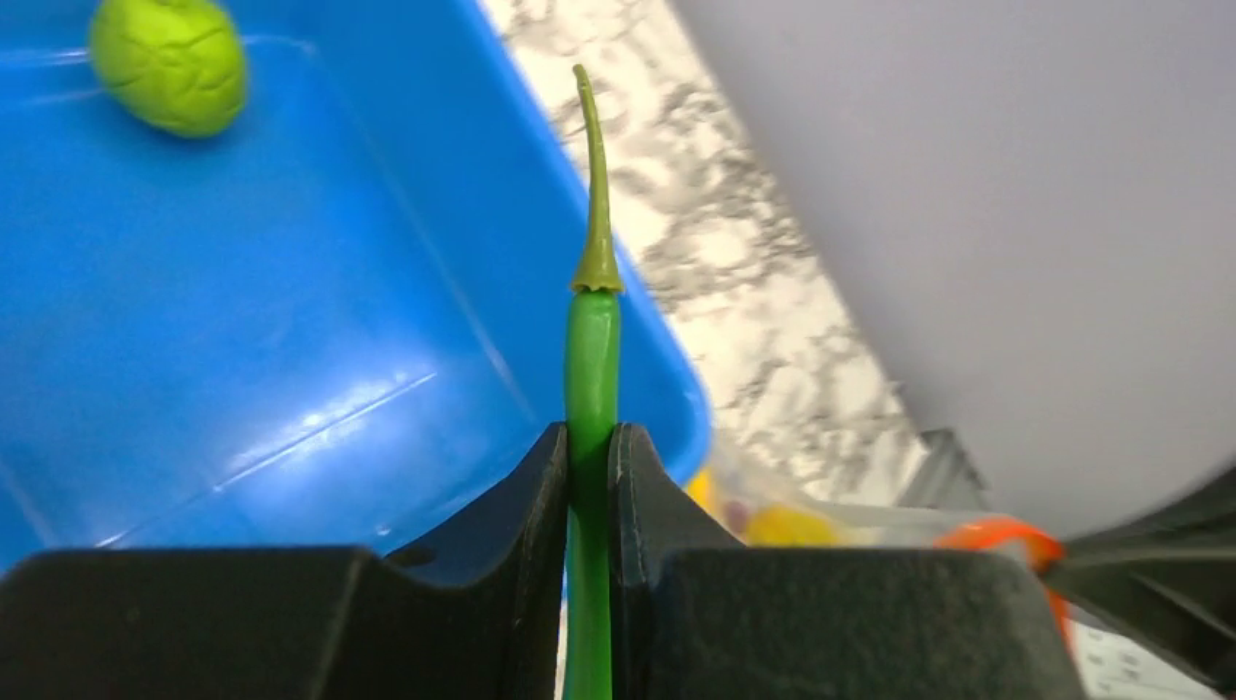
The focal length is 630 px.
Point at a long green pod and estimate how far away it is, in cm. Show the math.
Pixel: (593, 317)
Endpoints: (564, 382), (616, 384)
Size in the image = sqrt((616 - 564)^2 + (384 - 382)^2) = 52 px
True size: about 1.2 cm
Depth = focal length * true size / size in the image = 630 * 1.2 / 52 = 14.5 cm
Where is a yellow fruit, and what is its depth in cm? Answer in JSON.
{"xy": [165, 43], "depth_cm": 29.7}
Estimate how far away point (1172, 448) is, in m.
0.62
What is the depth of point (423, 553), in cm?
7.5
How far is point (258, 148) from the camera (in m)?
0.37
